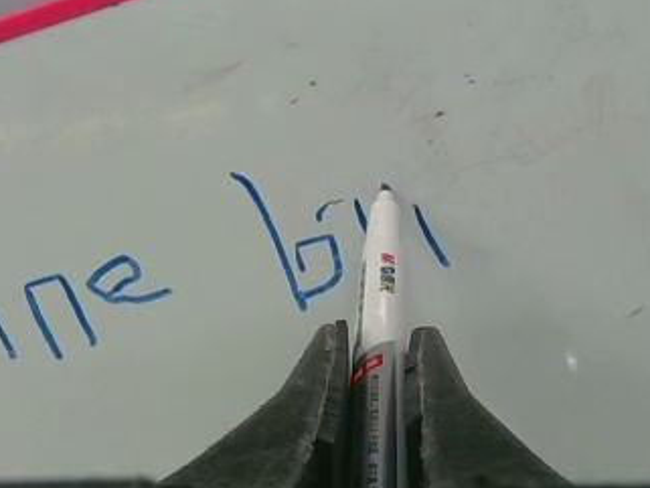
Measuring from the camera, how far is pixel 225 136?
0.208m

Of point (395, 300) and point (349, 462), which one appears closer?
point (349, 462)

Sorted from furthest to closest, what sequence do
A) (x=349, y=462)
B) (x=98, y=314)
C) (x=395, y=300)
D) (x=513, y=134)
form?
(x=98, y=314)
(x=513, y=134)
(x=395, y=300)
(x=349, y=462)

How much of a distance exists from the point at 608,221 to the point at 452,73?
0.056m

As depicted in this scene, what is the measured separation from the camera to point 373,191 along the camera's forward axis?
0.682ft

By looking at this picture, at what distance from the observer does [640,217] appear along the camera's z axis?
0.200 m

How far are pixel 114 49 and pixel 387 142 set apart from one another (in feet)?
0.236

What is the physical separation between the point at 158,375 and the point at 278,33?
98 millimetres

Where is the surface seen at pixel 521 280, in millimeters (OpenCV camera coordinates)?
(53, 10, 208)

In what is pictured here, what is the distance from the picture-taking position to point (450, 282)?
0.691 ft

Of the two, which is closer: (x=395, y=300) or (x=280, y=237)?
(x=395, y=300)

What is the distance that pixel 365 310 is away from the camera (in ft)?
0.491

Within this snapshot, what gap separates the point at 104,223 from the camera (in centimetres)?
21.6

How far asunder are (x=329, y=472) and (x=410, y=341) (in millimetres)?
62

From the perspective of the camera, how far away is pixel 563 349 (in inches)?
8.28

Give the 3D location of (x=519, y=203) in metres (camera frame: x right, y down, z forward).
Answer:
(0.051, -0.011, 0.204)

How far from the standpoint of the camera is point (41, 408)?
0.232 meters

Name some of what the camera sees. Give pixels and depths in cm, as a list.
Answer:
- marker (379,268): 16.3 cm
